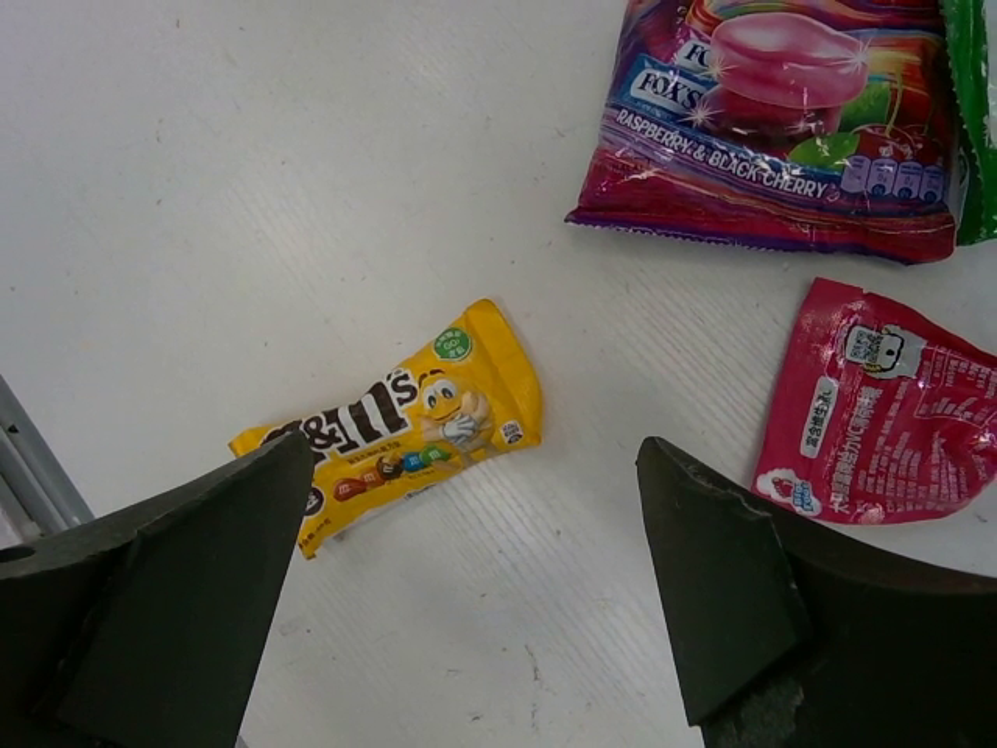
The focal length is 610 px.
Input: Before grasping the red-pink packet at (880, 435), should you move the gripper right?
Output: Yes.
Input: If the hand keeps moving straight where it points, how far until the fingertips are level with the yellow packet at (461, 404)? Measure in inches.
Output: About 2.6 in along the axis.
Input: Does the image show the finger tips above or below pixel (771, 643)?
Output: In the image, the finger tips are above pixel (771, 643).
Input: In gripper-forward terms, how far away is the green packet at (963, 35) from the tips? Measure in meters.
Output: 0.126 m forward.
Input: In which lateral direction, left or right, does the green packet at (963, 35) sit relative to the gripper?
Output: Right.
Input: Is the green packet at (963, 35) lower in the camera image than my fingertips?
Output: No.
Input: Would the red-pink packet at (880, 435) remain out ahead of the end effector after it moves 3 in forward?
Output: No.
